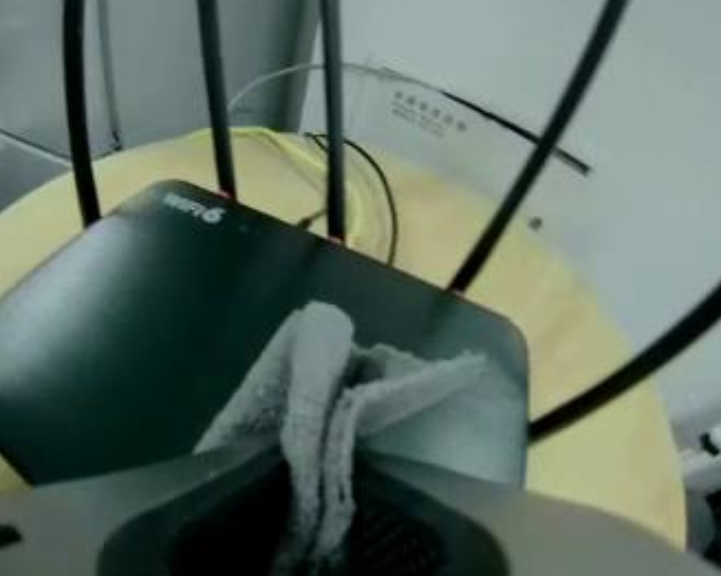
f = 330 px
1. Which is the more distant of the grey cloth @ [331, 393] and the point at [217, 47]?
The point at [217, 47]
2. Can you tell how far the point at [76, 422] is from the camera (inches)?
3.6 inches
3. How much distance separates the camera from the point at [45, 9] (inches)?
6.3 inches
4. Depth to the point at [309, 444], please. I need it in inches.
3.6 inches
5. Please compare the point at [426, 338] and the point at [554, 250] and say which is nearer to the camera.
The point at [426, 338]
